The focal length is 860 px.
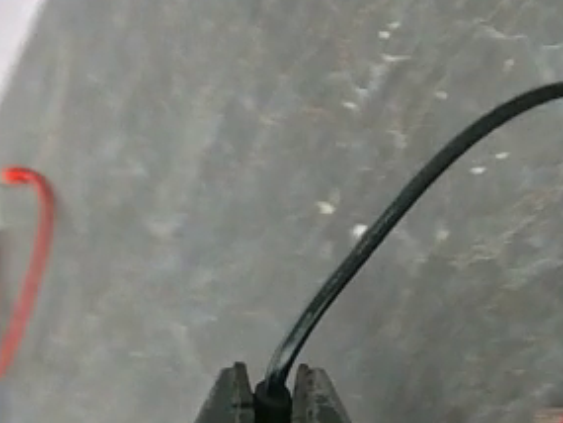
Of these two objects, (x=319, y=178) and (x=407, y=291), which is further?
(x=319, y=178)

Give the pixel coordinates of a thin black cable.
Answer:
(427,176)

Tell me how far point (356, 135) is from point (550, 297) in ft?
0.374

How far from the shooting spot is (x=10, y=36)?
2.431 feet

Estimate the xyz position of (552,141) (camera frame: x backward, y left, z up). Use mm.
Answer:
(-259, -82, 21)

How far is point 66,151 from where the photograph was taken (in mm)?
629

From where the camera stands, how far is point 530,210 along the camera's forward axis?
10.38 inches

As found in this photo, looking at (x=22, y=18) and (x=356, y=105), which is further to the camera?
(x=22, y=18)

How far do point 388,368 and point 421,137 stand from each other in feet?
0.280

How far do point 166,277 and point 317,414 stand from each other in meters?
0.368

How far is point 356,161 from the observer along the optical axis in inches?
13.32

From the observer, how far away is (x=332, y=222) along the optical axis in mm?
349

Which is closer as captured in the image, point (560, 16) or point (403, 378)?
point (560, 16)

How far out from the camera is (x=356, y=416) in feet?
1.069

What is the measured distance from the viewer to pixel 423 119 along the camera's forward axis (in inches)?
12.11

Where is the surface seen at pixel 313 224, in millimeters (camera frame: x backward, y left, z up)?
(-361, -13, -6)

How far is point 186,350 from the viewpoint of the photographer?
1.474ft

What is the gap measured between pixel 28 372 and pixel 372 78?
46.1 cm
